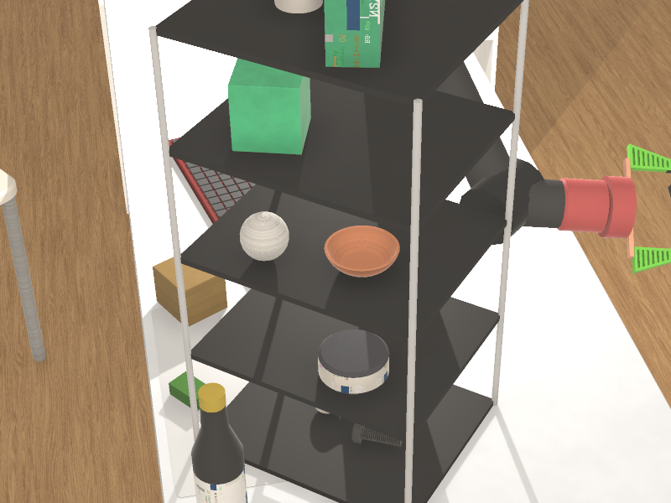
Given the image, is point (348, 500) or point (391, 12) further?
point (348, 500)

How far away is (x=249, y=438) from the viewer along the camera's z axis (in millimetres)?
1756

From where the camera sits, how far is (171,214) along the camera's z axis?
5.029 ft

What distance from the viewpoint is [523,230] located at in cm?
211.8

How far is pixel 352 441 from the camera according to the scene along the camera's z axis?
5.736ft

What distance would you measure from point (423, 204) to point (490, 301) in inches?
24.19

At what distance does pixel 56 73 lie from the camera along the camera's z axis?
13.056 ft

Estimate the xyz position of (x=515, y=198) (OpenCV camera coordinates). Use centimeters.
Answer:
(21.7, -6.4, 164.0)

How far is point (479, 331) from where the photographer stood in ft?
5.542

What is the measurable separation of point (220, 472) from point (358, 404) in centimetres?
18.0

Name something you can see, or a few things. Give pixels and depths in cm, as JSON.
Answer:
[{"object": "bottle", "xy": [217, 452], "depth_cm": 152.9}]

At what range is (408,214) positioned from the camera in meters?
1.382

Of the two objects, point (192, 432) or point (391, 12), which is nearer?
point (391, 12)

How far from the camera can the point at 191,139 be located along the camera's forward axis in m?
1.500

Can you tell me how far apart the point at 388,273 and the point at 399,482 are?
30.1 cm

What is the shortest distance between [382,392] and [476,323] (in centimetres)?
17.4

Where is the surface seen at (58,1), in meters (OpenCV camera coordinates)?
(-0.887, -0.801, 4.347)

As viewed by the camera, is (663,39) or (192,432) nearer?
(192,432)
